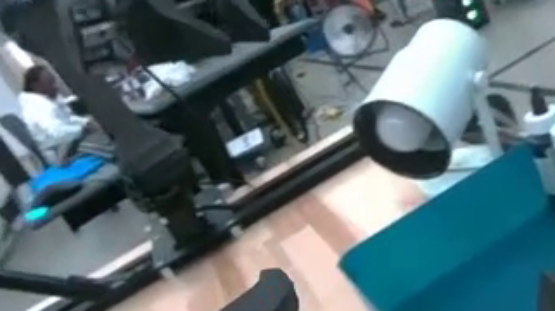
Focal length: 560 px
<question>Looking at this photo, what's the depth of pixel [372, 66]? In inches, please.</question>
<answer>177.1 inches.</answer>
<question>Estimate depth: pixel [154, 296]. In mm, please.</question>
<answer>745 millimetres.</answer>
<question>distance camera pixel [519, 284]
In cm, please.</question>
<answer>41.9 centimetres.</answer>
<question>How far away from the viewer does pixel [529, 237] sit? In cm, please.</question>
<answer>46.5 centimetres.</answer>
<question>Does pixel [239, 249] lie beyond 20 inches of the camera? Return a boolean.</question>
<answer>True</answer>
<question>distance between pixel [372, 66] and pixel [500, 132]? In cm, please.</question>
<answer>395.2 centimetres.</answer>
